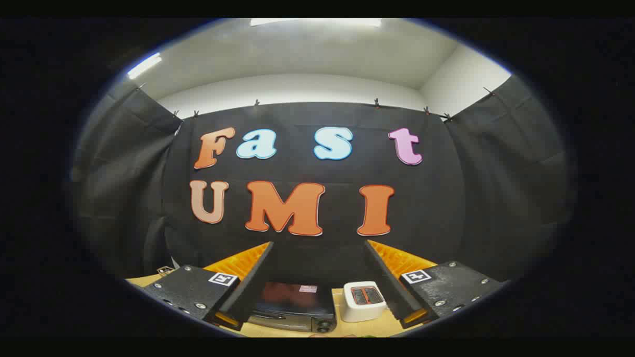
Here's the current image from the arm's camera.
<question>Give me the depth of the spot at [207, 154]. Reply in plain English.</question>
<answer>From the viewpoint of this photo, the spot at [207, 154] is 0.762m away.</answer>
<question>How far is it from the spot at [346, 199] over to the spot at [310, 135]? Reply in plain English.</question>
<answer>The direct distance between the spot at [346, 199] and the spot at [310, 135] works out to 0.365m.</answer>
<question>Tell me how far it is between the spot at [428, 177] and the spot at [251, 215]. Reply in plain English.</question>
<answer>The straight-line distance between the spot at [428, 177] and the spot at [251, 215] is 0.854m.</answer>
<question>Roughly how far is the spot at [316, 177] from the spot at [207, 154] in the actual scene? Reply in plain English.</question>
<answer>Going straight from the spot at [316, 177] to the spot at [207, 154] covers 0.595m.</answer>
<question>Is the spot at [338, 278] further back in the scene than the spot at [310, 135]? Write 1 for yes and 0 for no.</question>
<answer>0</answer>
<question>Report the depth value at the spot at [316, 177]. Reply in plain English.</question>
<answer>The scene depth at the spot at [316, 177] is 0.717m.</answer>
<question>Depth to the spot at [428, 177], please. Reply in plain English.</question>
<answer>The range from the camera to the spot at [428, 177] is 0.721m.</answer>
